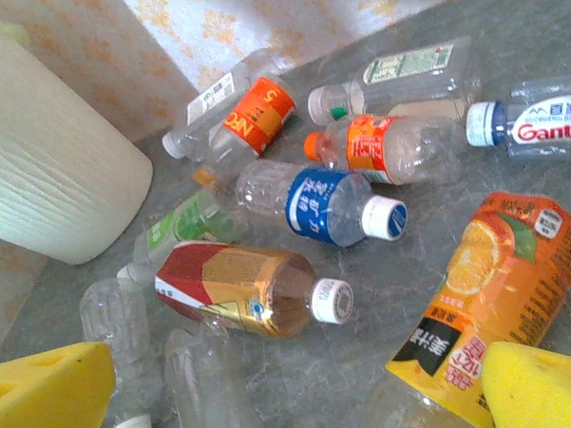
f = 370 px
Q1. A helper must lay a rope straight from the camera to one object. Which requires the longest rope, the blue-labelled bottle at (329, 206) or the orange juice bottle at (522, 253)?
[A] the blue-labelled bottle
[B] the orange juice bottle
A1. [A] the blue-labelled bottle

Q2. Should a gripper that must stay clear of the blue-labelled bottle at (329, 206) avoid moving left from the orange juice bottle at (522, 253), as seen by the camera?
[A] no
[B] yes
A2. [B] yes

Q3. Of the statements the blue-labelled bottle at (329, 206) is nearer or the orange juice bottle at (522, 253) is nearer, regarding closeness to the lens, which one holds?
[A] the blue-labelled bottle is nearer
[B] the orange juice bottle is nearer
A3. [B] the orange juice bottle is nearer

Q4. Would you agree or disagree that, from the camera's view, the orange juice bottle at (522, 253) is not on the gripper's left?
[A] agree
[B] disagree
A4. [A] agree

